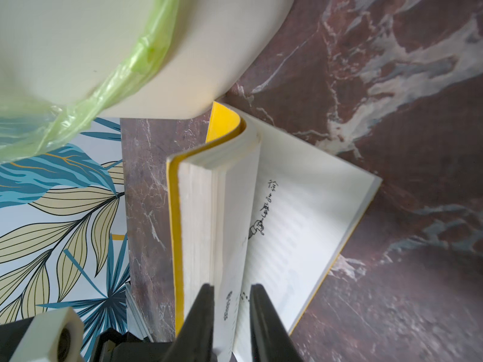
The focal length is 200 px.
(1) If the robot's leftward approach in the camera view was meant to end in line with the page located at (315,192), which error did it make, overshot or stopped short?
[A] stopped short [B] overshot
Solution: B
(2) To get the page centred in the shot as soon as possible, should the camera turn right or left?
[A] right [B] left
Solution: A
